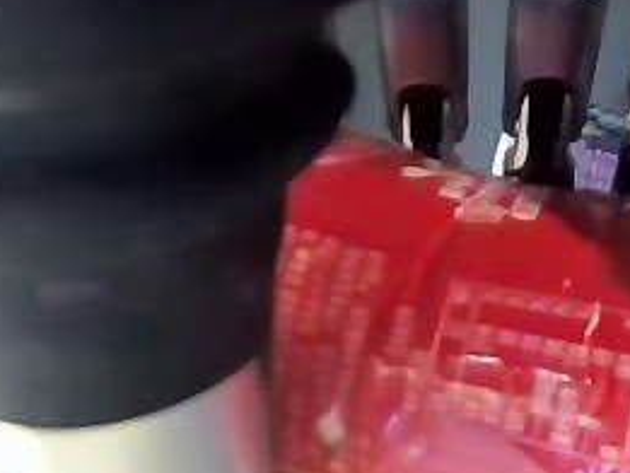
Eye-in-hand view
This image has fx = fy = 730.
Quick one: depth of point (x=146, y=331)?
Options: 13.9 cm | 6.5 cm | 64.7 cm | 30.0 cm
6.5 cm
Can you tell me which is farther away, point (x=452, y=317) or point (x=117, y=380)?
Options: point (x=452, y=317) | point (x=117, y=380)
point (x=452, y=317)
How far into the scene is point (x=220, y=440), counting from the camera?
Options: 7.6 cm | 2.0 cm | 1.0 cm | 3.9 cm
7.6 cm
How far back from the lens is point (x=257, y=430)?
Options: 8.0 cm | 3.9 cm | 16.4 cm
8.0 cm
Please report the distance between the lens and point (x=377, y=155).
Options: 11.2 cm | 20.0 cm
11.2 cm
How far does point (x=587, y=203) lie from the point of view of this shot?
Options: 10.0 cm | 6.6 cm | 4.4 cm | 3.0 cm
10.0 cm
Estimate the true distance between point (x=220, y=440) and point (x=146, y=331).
1.7 cm
